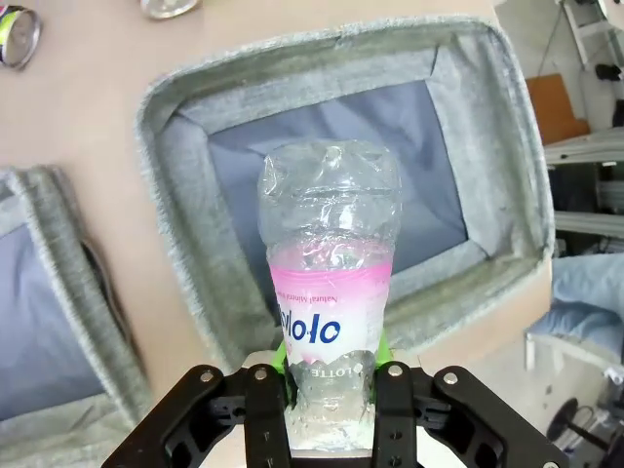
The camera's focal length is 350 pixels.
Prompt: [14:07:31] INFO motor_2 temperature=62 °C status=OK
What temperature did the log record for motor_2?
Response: 62 °C

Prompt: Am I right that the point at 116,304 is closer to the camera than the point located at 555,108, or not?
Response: Yes

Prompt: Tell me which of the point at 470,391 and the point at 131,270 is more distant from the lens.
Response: The point at 131,270

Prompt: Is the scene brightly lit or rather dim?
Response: Brightly lit

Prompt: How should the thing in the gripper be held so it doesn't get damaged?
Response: Grip it gently around its sides, since thin plastic can crumple if squeezed hard.

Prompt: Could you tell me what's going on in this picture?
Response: A robotic gripper holds a clear plastic bottle with a pink and white label above a grey fabric bin on a tan surface, with another fabric bin to the left.

